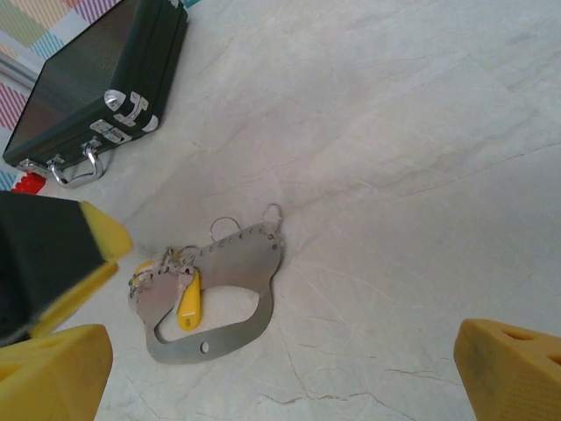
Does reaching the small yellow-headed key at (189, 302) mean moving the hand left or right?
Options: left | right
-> left
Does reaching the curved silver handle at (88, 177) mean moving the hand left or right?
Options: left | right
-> left
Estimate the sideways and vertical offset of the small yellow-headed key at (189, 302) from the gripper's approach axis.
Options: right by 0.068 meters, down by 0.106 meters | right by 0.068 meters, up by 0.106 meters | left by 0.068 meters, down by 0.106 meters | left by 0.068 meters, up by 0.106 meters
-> left by 0.068 meters, down by 0.106 meters
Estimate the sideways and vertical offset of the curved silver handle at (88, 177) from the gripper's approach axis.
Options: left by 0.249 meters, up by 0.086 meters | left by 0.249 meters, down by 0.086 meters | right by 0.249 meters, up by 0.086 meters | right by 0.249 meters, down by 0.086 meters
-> left by 0.249 meters, down by 0.086 meters
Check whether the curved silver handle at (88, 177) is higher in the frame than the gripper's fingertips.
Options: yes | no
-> yes
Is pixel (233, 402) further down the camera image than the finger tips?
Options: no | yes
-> yes
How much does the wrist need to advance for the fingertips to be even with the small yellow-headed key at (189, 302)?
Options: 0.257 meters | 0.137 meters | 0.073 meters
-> 0.137 meters
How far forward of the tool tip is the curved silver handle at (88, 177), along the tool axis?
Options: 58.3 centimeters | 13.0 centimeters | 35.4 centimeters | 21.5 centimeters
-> 35.4 centimeters
